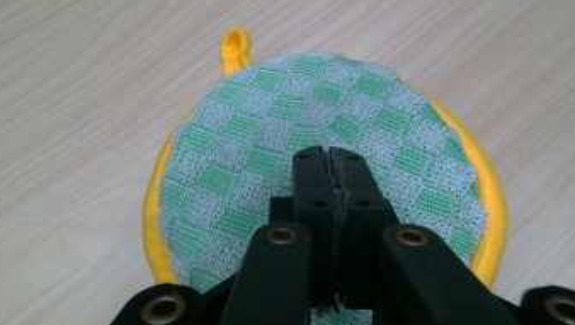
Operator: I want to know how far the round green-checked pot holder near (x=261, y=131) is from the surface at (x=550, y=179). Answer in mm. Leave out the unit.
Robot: 164
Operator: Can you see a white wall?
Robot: no
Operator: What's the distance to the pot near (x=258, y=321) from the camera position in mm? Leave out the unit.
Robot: can't see any pot
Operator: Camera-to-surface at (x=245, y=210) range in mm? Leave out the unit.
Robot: 126
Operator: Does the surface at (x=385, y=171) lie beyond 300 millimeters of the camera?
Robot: no
